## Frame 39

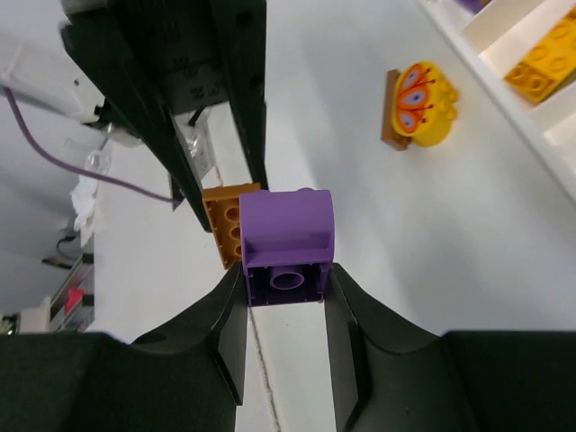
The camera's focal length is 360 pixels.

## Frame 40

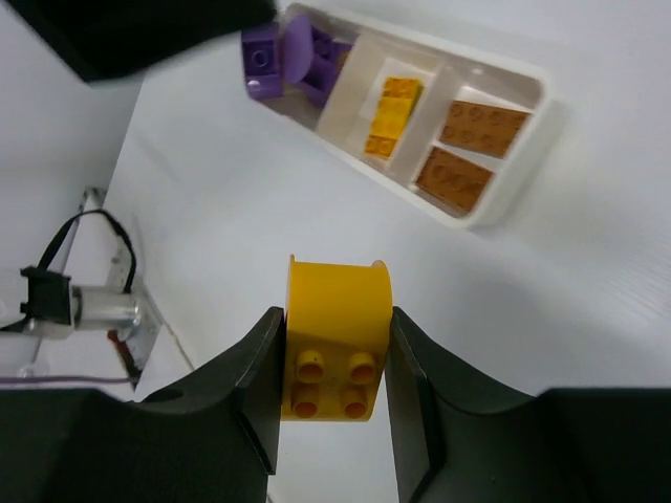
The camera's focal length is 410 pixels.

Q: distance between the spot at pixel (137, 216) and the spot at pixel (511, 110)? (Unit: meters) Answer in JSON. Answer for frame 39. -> {"result_m": 0.687}
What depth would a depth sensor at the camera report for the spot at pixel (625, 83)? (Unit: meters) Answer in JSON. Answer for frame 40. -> {"result_m": 0.243}
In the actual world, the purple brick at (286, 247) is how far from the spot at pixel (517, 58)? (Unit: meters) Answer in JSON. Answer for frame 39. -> {"result_m": 0.253}
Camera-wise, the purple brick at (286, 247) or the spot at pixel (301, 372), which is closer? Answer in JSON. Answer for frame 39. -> {"result": "purple brick at (286, 247)"}
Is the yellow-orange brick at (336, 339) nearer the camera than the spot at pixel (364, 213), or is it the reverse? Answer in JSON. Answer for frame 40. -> {"result": "yellow-orange brick at (336, 339)"}
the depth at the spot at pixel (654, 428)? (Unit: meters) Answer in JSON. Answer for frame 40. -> {"result_m": 0.032}
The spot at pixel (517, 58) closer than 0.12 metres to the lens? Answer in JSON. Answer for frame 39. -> {"result": false}
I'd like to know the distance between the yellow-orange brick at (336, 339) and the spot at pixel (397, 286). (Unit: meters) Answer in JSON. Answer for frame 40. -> {"result_m": 0.213}
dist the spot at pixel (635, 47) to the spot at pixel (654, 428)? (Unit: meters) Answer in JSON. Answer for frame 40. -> {"result_m": 0.291}
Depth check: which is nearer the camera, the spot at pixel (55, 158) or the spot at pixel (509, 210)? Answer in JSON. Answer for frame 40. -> {"result": "spot at pixel (509, 210)"}
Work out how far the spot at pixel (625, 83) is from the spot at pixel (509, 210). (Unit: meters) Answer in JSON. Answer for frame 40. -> {"result_m": 0.098}
